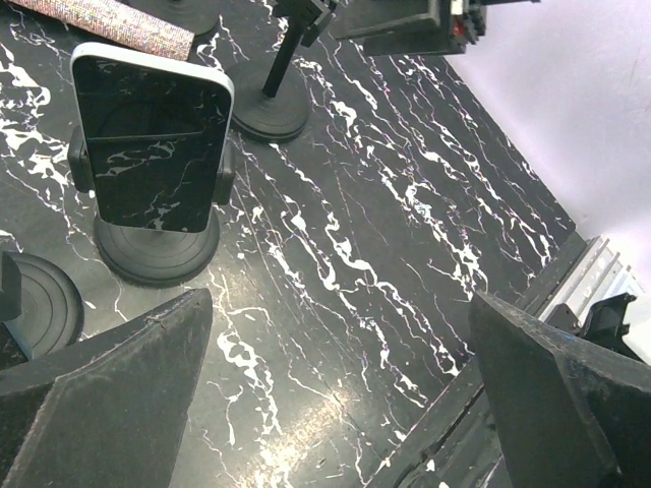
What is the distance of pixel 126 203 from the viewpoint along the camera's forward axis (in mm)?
286

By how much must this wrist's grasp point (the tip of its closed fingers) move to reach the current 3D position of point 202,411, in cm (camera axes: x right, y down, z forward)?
(-11.3, 13.0, 24.5)

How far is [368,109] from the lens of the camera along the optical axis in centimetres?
61.7

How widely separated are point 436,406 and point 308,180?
0.300 metres

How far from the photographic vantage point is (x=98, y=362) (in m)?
0.085

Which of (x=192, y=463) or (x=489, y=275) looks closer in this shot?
(x=192, y=463)

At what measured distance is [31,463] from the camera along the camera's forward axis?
66 millimetres

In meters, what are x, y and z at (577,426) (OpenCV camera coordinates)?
(0.047, 0.034, 0.079)

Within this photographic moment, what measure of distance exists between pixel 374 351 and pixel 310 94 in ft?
1.116

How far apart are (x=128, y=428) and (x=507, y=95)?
76.8 centimetres

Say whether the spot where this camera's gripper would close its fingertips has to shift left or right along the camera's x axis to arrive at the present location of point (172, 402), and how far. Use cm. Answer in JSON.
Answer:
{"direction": "left", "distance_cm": 4.5}

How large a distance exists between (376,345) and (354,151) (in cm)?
25.0

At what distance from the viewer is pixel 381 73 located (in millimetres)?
656

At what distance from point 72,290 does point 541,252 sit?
1.991 feet

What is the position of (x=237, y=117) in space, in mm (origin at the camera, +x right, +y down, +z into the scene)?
(-99, -144, 508)

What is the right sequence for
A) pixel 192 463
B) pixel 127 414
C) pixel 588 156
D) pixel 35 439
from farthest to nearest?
pixel 588 156 → pixel 192 463 → pixel 127 414 → pixel 35 439

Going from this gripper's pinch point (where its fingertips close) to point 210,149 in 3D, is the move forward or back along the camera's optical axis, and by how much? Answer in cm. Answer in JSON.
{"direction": "forward", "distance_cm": 9.9}

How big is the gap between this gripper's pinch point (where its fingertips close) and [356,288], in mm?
356

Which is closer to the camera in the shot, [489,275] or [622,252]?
[489,275]

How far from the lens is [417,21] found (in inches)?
11.11

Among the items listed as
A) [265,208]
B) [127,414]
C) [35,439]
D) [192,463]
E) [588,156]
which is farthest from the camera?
[588,156]

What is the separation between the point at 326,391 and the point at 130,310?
201mm

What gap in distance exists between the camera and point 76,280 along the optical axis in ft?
1.296

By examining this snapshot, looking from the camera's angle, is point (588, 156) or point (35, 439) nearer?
point (35, 439)

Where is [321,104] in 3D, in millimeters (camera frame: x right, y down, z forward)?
(-4, -185, 587)

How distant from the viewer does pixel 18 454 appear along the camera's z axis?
6.4cm

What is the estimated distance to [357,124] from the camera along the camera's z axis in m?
0.598
